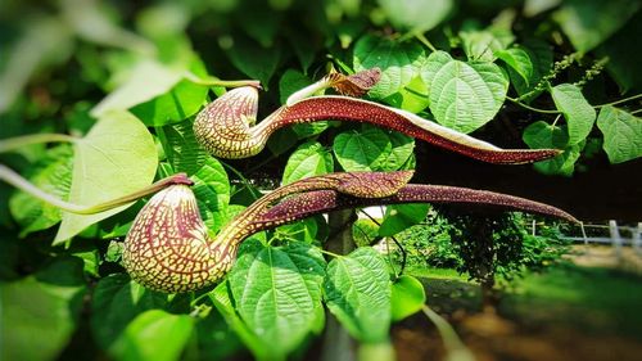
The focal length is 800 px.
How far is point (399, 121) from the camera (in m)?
0.425
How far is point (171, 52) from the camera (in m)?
0.249
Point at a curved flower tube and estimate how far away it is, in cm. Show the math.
Pixel: (204, 256)
Opposite edges: (123, 252), (566, 213)
Size in the image = √((566 - 123)² + (252 - 213)²) = 445 px
Actual size ≈ 20.0 cm
Distance = focal length × actual size / size in the image = 800 × 20.0 / 445 = 36.0 cm
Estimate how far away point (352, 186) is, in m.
0.359
